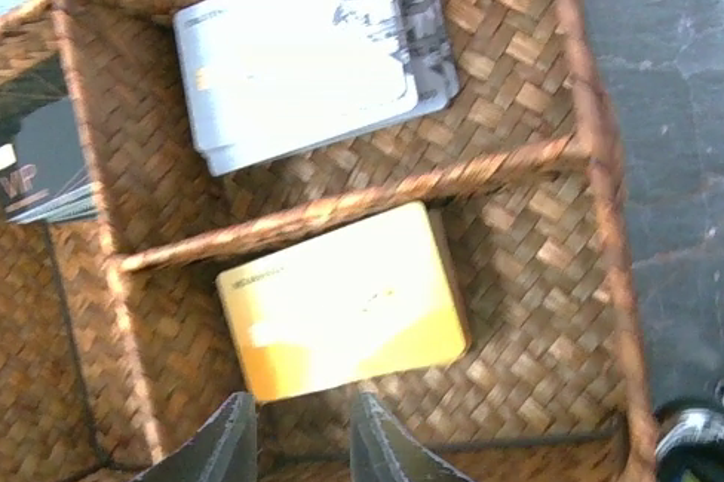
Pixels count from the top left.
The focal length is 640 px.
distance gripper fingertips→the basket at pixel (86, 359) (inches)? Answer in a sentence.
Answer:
The distance separating the basket from the fingertips is 8.3 in.
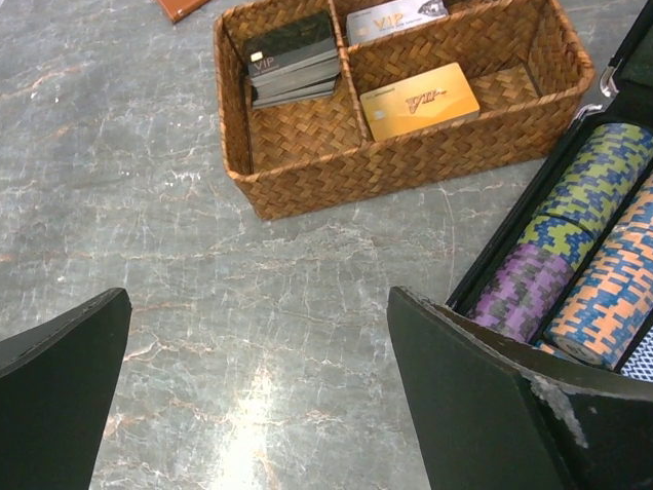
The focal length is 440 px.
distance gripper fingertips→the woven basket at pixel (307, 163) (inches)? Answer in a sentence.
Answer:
The distance separating the woven basket from the fingertips is 7.7 in.
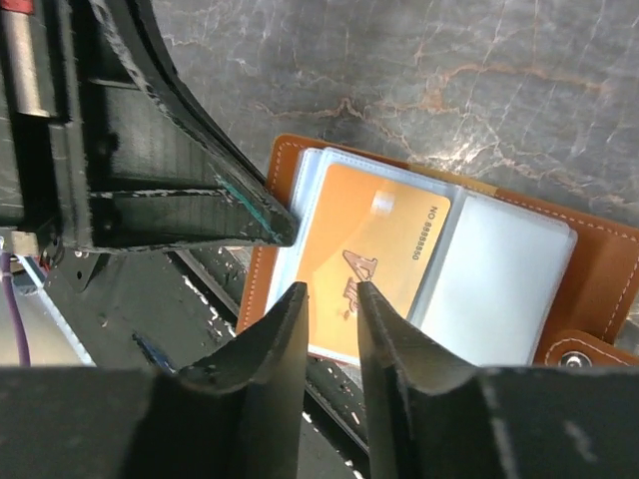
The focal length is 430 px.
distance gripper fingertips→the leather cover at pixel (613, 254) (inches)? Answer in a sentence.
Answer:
The distance separating the leather cover at pixel (613, 254) from the fingertips is 4.1 in.
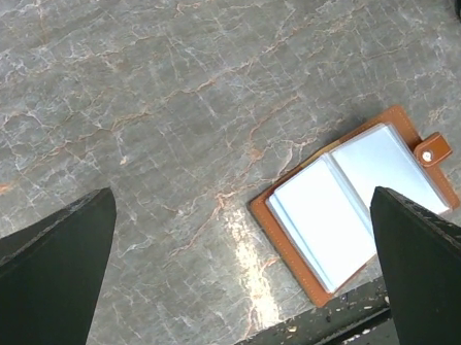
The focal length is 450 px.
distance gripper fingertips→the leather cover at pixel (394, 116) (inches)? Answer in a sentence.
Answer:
The distance separating the leather cover at pixel (394, 116) from the fingertips is 10.3 in.
